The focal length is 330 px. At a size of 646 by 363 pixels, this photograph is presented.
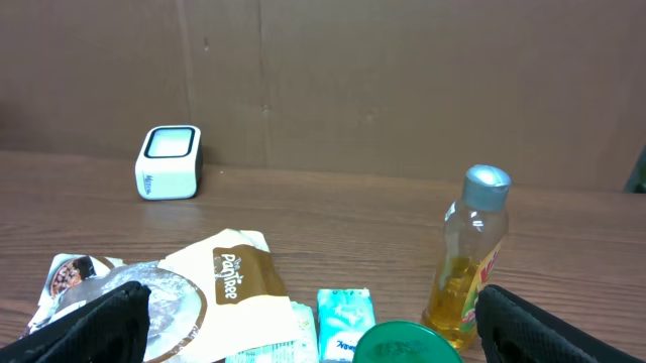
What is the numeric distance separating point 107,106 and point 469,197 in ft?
2.262

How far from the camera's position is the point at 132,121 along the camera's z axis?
0.652 metres

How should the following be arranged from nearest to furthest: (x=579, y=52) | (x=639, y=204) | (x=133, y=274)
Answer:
(x=133, y=274)
(x=579, y=52)
(x=639, y=204)

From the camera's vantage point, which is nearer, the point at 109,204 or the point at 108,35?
the point at 109,204

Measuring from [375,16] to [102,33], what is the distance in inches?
19.24

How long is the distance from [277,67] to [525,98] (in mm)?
417

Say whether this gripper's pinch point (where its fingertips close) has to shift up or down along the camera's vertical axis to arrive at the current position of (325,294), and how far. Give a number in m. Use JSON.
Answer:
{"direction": "down", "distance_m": 0.073}

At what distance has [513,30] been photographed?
0.496 meters

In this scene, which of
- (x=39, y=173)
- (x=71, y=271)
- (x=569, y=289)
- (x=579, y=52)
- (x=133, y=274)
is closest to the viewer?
(x=133, y=274)

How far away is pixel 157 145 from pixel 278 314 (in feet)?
1.262

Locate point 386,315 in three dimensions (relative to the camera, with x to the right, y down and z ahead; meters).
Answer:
(0.065, 0.133, 0.321)

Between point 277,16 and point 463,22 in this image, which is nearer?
point 463,22

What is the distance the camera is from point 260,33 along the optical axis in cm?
54.8

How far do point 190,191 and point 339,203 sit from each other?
0.782ft

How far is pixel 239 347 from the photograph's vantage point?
0.248 meters

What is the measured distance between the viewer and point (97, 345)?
7.3 cm

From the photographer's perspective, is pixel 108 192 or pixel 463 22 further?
pixel 108 192

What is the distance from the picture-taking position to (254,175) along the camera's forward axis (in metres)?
0.613

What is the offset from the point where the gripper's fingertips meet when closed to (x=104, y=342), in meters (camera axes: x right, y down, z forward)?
(-0.050, 0.003, -0.019)

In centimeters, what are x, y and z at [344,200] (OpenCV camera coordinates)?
(4.0, 3.3, 53.3)

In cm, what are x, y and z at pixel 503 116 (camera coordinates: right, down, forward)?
(30.8, -10.7, 54.8)

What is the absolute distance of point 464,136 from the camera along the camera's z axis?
569mm

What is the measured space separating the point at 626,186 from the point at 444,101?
1.178 ft

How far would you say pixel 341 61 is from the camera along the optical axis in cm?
54.7

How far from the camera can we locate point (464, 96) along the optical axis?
54.3 cm

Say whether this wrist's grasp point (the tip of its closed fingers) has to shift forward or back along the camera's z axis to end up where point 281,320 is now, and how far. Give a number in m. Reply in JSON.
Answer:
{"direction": "forward", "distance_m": 0.176}

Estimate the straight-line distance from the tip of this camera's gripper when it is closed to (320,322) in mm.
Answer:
207
